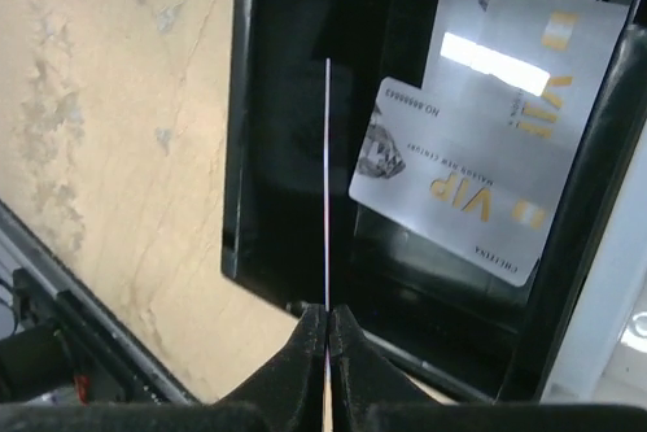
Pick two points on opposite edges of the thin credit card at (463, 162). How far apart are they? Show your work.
Actual span ≈ 5.3 cm
Edges: (427, 238), (487, 114)
Span in the image = sqrt((487 - 427)^2 + (238 - 114)^2) = 138 px
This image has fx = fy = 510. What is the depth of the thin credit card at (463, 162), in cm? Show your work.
Depth = focal length * actual span / span in the image = 510 * 5.3 / 138 = 19.6 cm
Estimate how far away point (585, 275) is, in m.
0.12
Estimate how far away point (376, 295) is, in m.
0.24
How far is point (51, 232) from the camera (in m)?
0.47
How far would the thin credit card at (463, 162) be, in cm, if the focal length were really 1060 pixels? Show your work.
Depth = focal length * actual span / span in the image = 1060 * 5.3 / 138 = 40.7 cm
